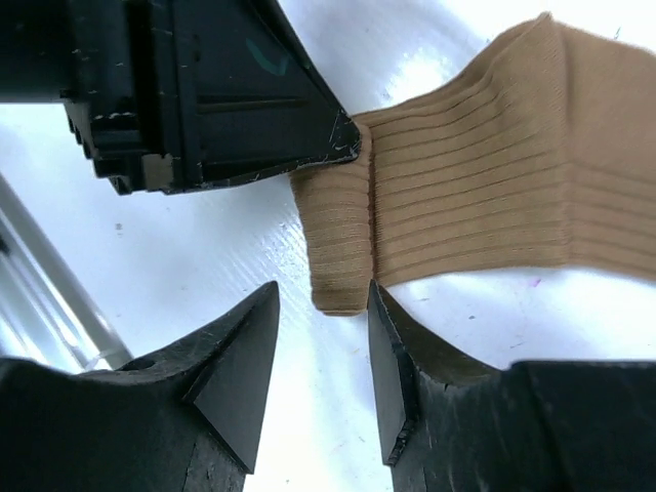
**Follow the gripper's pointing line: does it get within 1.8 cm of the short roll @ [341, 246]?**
Yes

